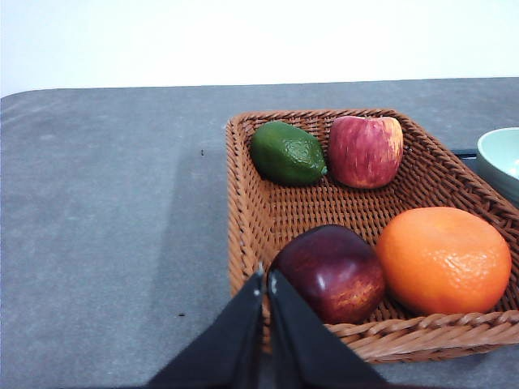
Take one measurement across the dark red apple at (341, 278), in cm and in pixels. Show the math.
Actual span ~ 5.9 cm
Edges: (299, 235), (373, 311)
Apparent span = sqrt((373 - 299)**2 + (311 - 235)**2) = 106 px
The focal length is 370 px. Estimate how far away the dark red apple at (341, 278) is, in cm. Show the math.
Distance from the camera = focal length * actual span / apparent span = 370 * 5.9 / 106 = 20.6 cm
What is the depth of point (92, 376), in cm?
21.7
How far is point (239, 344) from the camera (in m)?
0.082
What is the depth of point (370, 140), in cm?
32.9
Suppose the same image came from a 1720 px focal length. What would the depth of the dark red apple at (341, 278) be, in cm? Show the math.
Distance from the camera = focal length * actual span / apparent span = 1720 * 5.9 / 106 = 95.7 cm
